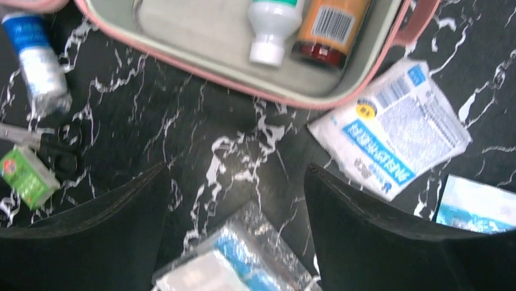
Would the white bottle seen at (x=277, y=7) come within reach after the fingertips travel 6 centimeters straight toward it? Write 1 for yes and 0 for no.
0
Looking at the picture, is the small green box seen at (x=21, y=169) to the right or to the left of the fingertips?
Left
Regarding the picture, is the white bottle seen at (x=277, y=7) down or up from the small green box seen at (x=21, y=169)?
Up
